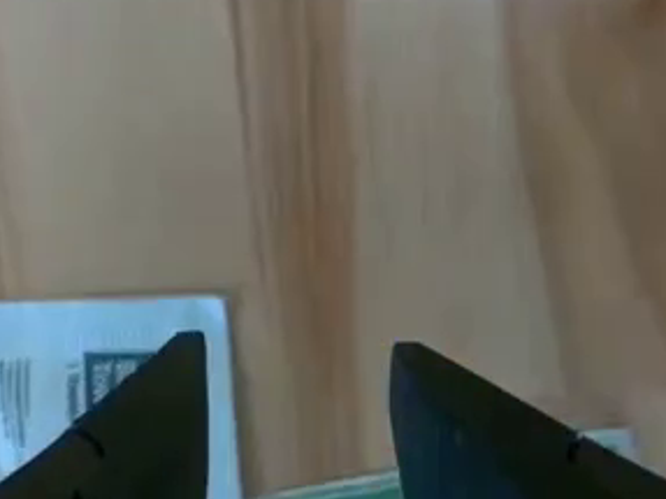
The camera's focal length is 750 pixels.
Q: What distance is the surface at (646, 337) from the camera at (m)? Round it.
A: 0.14 m
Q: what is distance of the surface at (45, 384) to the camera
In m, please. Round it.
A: 0.14 m
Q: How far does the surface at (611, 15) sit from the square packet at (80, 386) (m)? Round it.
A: 0.11 m
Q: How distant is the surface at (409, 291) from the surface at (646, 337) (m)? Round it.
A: 0.04 m
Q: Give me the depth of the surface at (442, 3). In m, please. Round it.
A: 0.12 m
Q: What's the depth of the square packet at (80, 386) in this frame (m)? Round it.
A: 0.14 m
